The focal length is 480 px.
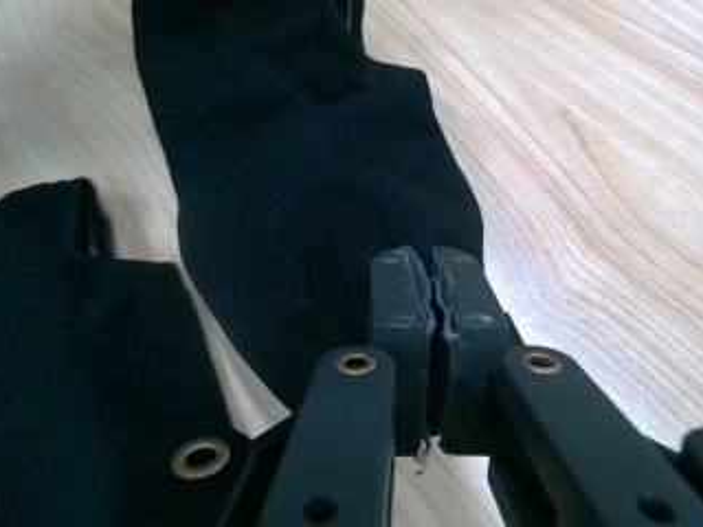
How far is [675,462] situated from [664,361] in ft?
0.279

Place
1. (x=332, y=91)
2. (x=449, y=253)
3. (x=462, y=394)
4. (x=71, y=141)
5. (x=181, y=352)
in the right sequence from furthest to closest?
(x=71, y=141) → (x=332, y=91) → (x=181, y=352) → (x=449, y=253) → (x=462, y=394)

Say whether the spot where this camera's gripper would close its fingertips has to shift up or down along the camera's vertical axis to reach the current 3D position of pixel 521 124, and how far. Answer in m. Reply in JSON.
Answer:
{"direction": "up", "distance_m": 0.057}

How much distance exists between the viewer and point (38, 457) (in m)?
0.133

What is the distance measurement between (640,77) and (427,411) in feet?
0.520

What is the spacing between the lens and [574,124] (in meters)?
0.164

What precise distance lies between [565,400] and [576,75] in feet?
0.503

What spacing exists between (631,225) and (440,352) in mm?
101

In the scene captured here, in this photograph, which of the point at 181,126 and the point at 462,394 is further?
the point at 181,126

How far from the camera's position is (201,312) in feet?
0.514

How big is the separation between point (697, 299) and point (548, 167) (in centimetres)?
6.1

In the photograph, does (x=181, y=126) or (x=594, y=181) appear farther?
(x=181, y=126)

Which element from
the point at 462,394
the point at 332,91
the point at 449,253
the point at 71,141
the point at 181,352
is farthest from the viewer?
the point at 71,141

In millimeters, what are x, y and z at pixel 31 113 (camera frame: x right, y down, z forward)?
(-137, -65, 214)

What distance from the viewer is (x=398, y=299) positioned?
8.3 cm

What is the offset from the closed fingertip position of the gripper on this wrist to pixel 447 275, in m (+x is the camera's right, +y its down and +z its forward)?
(0.003, -0.004, -0.020)

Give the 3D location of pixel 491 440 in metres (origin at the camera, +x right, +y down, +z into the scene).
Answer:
(0.023, 0.029, 0.077)

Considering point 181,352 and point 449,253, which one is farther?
point 181,352

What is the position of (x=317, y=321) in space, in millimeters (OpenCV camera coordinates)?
(-8, 14, 116)

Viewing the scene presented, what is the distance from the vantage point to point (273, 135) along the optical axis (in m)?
0.166

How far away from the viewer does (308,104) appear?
0.169 metres

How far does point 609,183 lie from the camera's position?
0.152m

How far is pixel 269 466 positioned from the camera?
61 mm

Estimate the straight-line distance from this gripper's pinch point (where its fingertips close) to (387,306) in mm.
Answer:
32

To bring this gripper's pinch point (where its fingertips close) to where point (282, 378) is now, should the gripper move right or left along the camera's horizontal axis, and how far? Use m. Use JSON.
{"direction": "left", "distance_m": 0.032}

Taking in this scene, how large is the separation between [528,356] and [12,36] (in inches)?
11.17

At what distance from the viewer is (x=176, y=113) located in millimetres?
181
